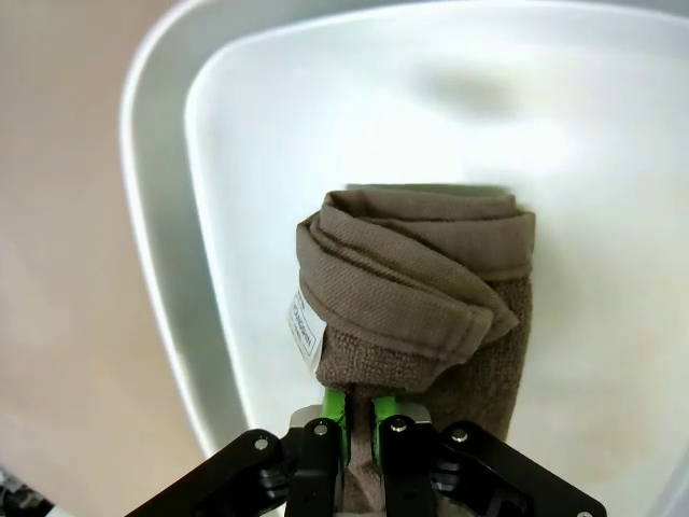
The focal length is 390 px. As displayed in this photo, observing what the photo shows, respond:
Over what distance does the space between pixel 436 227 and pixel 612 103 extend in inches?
3.23

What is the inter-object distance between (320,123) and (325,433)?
4.12 inches

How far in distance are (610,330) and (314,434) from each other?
0.407 ft

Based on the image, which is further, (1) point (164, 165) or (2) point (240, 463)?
(1) point (164, 165)

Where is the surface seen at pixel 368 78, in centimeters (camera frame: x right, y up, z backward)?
(0.9, 6.7, -12.9)

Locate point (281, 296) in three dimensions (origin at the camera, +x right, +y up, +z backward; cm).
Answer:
(-2.6, -1.3, -16.4)

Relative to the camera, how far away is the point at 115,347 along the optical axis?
8.24 inches

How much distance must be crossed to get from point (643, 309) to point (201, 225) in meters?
0.19

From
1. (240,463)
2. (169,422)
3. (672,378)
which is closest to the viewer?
(240,463)

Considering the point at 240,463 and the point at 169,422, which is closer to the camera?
the point at 240,463

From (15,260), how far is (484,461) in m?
0.32

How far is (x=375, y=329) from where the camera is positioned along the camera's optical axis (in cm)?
11.4

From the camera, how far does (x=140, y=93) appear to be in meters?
0.13

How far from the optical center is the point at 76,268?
0.20m

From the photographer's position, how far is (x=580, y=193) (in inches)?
4.83

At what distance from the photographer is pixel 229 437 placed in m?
0.18

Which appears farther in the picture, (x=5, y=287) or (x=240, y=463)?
(x=5, y=287)

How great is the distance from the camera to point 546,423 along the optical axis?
154 millimetres

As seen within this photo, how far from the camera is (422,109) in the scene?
0.13m

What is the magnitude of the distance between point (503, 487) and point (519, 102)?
4.66 inches

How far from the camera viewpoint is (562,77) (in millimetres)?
112

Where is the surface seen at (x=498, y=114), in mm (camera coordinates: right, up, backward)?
(53, 52, -122)

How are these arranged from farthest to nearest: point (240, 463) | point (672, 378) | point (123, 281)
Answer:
point (123, 281) → point (672, 378) → point (240, 463)
